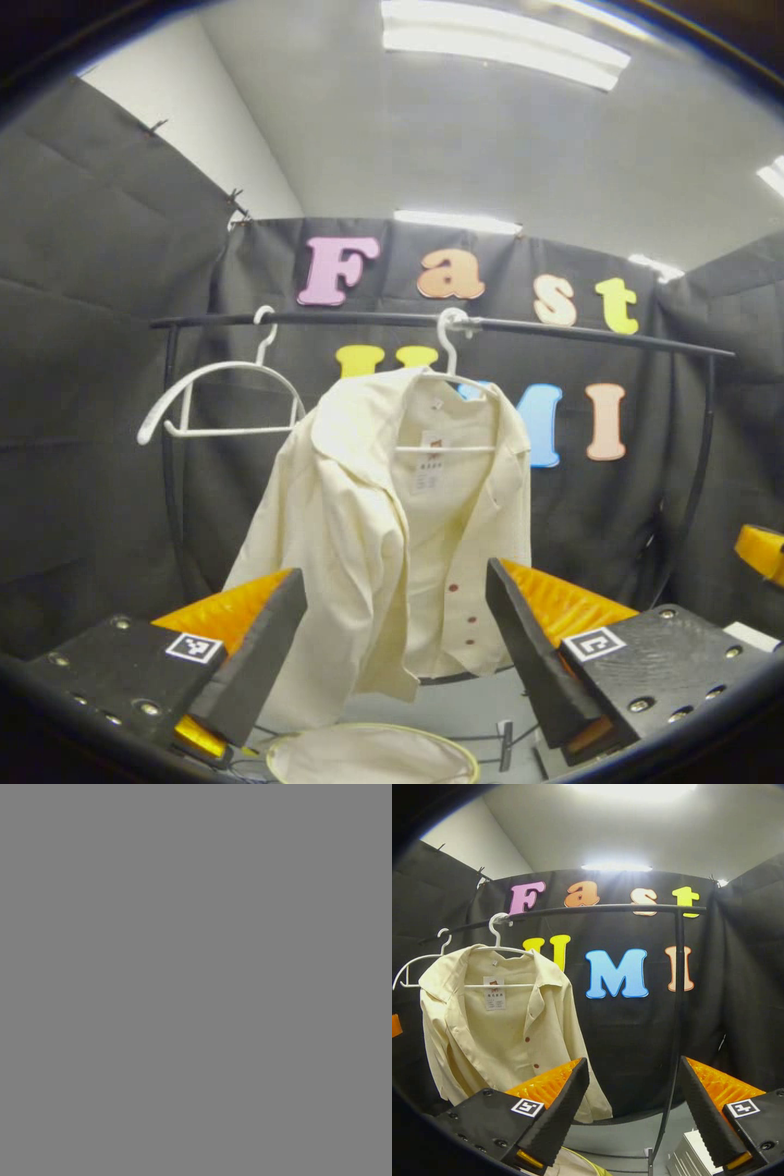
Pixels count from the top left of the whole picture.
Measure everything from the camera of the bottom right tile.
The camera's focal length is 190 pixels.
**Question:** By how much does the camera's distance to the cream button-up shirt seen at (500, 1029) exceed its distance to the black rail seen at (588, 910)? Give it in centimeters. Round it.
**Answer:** 6 cm

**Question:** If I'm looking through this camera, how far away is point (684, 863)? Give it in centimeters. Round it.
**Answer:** 191 cm

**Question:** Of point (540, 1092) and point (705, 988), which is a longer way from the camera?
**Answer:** point (705, 988)

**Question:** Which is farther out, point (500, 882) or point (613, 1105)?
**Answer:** point (500, 882)

